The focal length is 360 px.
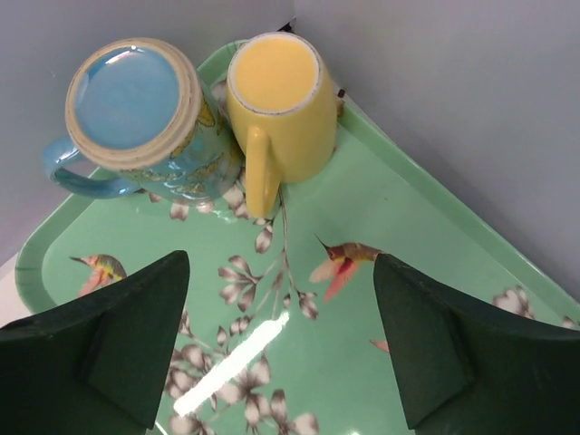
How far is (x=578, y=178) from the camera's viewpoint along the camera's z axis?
0.649 feet

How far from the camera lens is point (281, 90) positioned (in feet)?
0.679

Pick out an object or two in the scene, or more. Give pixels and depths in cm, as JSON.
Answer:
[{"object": "green tray", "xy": [417, 236], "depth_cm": 28.8}, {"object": "yellow mug", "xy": [276, 100], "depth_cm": 20.7}, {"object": "blue mug", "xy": [136, 118], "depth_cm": 20.2}]

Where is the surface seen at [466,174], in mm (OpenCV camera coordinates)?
(143, -34, 285)

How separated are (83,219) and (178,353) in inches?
5.75

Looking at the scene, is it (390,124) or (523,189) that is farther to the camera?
(390,124)

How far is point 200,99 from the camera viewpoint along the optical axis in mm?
204

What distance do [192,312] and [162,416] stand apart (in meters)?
0.085

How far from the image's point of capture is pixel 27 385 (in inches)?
2.28

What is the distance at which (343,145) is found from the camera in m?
0.306

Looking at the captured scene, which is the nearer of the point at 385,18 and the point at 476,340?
the point at 476,340

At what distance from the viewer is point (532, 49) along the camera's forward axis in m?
0.165

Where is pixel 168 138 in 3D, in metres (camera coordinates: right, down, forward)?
(-0.067, -0.043, 0.198)

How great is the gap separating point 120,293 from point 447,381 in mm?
86

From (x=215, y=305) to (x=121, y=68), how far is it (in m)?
0.186

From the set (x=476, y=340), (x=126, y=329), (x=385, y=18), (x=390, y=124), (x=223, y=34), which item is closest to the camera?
(x=476, y=340)

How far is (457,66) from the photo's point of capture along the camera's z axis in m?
0.211

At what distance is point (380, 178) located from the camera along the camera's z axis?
29.9 centimetres
